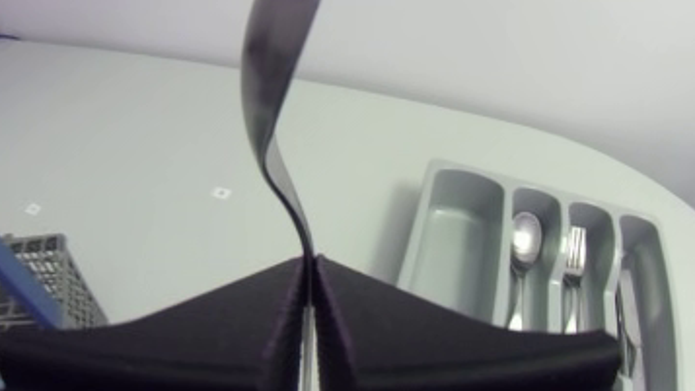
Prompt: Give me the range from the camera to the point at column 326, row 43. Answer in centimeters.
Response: 63.2 centimeters.

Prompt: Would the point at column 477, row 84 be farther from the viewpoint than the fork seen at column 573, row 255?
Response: Yes.

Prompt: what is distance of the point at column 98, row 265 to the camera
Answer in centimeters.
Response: 39.2 centimeters.

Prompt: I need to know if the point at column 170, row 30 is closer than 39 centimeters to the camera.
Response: No.

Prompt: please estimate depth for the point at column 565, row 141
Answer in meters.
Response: 0.607 meters.

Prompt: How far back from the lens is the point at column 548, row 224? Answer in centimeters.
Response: 43.8 centimeters.

